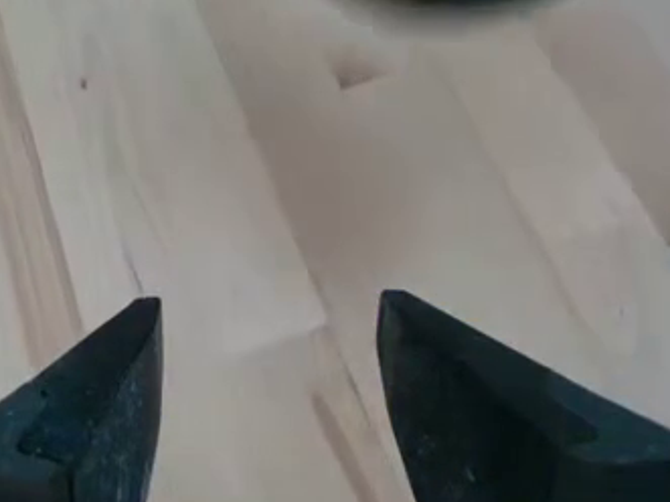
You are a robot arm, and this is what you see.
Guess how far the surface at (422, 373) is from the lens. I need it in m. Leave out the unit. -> 0.093
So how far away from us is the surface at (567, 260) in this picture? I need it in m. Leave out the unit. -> 0.288
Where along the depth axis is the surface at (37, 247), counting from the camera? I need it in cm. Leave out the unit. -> 26.3
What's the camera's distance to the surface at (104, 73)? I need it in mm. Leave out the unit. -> 292
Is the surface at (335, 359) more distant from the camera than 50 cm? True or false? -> False
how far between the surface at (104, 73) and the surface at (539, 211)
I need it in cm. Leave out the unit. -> 20.3
